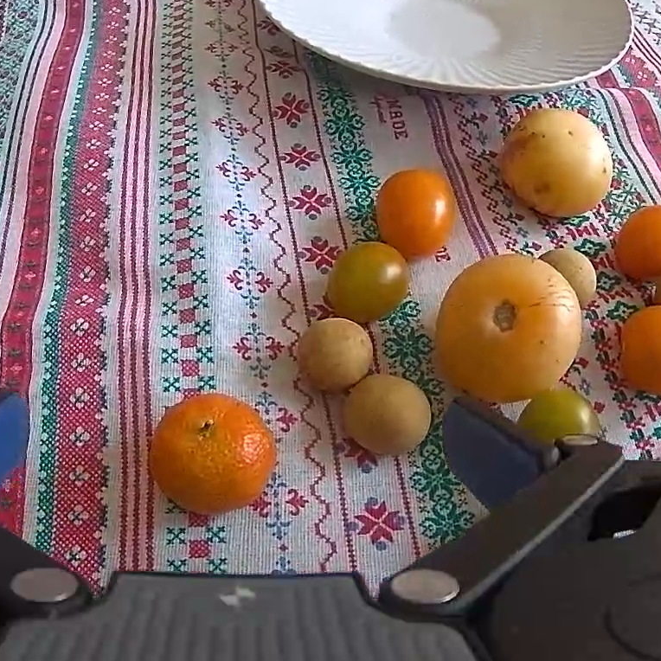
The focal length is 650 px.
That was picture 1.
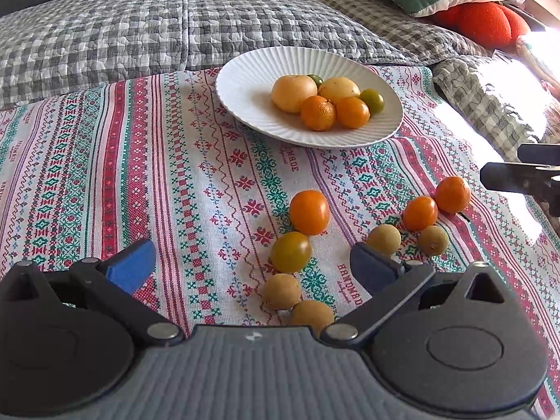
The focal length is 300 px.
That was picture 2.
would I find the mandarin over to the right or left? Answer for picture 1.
left
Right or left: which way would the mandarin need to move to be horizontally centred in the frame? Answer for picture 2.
left
